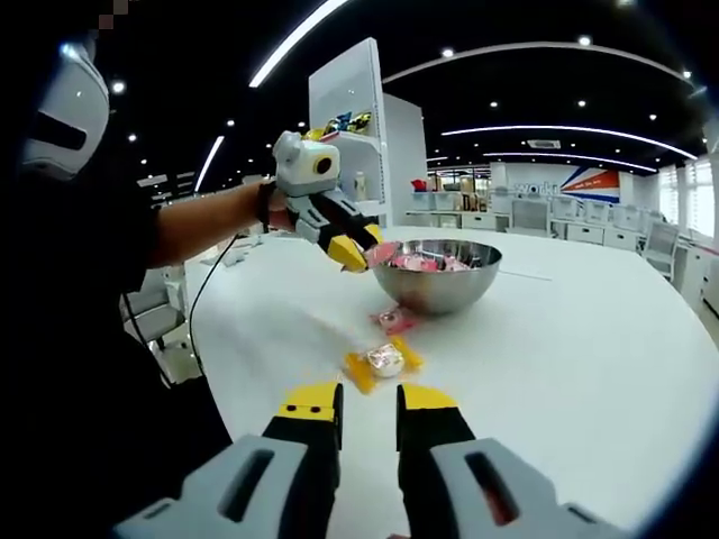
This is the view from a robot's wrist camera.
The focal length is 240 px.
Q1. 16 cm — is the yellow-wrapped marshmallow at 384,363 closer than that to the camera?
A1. Nope.

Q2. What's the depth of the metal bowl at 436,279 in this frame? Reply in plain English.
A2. Close to 26.0 cm.

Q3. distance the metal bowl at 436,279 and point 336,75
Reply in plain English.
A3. Estimated: 176.2 cm.

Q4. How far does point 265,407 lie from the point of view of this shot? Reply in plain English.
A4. I'd estimate 18.5 cm.

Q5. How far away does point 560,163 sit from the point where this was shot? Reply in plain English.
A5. I'd estimate 507.9 cm.

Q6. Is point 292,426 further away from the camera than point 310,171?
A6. Nope.

